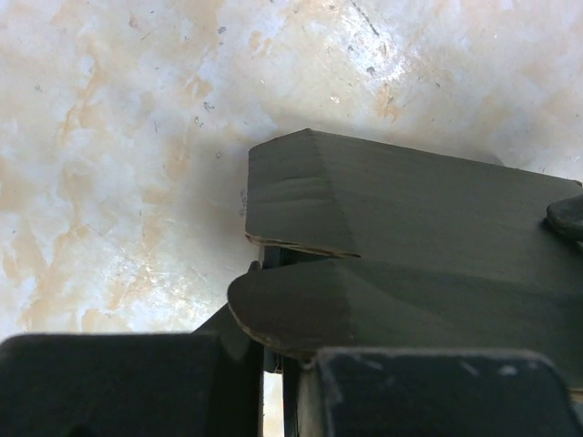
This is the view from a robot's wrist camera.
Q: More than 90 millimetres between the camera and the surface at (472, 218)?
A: Yep
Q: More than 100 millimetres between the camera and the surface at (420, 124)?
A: Yep
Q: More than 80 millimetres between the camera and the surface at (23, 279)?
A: Yep
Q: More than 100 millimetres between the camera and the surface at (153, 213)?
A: Yep
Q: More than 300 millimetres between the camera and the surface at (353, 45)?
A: Nope
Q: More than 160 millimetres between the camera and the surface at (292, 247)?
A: Nope
